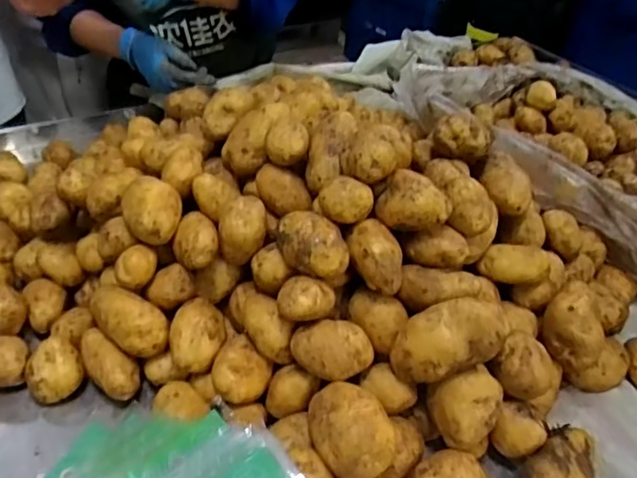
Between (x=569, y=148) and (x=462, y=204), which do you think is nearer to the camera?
(x=462, y=204)

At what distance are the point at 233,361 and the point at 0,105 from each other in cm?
85.8

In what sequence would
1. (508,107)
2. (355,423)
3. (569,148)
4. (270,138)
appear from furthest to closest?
1. (508,107)
2. (569,148)
3. (270,138)
4. (355,423)

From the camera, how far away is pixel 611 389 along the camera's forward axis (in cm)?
68.3

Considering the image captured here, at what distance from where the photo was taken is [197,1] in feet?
3.214

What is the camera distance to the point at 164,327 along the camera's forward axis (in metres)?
0.616

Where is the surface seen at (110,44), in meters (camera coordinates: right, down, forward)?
(-0.393, -0.368, 1.042)

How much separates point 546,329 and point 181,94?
2.141 feet

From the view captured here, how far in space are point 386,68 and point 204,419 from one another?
3.649 ft

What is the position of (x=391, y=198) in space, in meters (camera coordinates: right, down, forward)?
(0.079, -0.044, 0.601)

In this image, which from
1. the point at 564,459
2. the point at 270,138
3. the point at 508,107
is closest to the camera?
the point at 564,459

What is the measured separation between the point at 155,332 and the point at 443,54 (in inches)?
47.54

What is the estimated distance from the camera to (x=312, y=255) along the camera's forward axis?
563mm

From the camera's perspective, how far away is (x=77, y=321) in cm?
65.4

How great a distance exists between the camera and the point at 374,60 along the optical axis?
1.382 meters

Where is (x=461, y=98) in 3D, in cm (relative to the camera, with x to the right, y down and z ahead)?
(30.8, -30.4, 120.1)

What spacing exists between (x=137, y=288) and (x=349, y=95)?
2.493 feet

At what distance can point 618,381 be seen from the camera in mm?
681

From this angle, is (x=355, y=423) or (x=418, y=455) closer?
(x=355, y=423)

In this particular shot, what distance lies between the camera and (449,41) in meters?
1.559

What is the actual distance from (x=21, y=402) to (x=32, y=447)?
64 millimetres

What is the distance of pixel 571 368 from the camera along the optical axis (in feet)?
2.150

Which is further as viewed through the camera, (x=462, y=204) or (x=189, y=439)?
(x=462, y=204)
